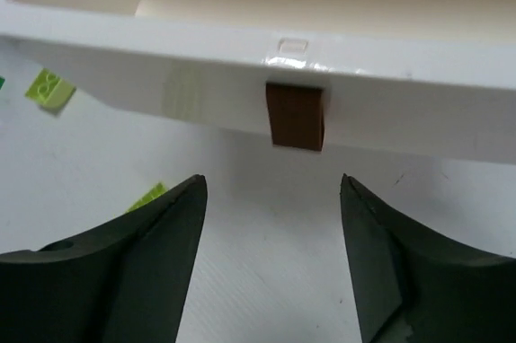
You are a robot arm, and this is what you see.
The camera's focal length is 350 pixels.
the drawer at pixel (472,57) side-to-side offset: 5.8 centimeters to the right
